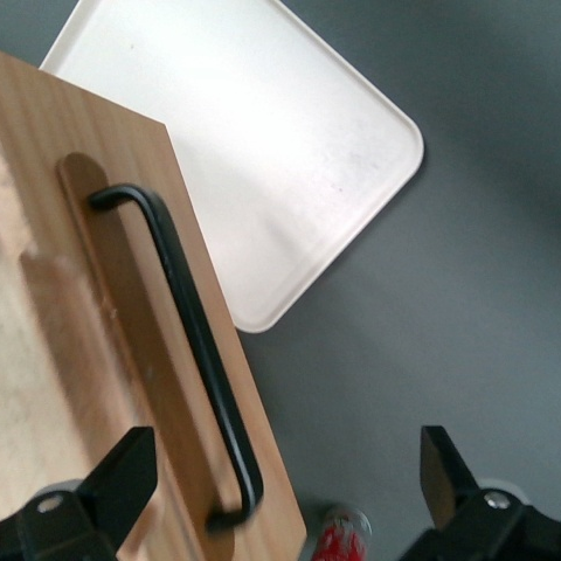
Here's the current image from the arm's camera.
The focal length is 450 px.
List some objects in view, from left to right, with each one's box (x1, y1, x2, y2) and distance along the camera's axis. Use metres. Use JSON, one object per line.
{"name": "white tray", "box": [42, 0, 423, 332], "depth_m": 0.447}
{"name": "red bottle", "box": [312, 506, 372, 561], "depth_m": 0.452}

